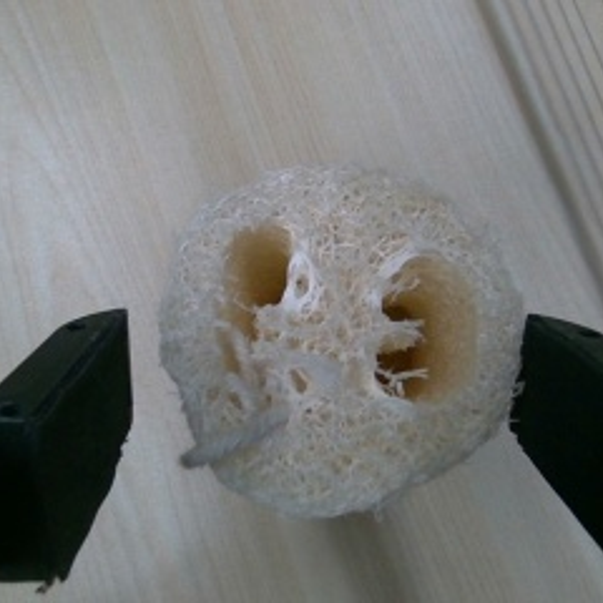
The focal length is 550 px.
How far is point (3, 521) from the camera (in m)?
0.07
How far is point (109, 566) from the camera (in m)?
0.17
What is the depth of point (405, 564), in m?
0.16
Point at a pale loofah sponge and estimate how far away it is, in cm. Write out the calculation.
Position in the image: (340, 320)
Endpoints: (162, 342), (518, 342)
Apparent size = 518 - 162 = 356 px
True size ≈ 6.0 cm
Distance from the camera = focal length * true size / apparent size = 550 * 6.0 / 356 = 9.3 cm
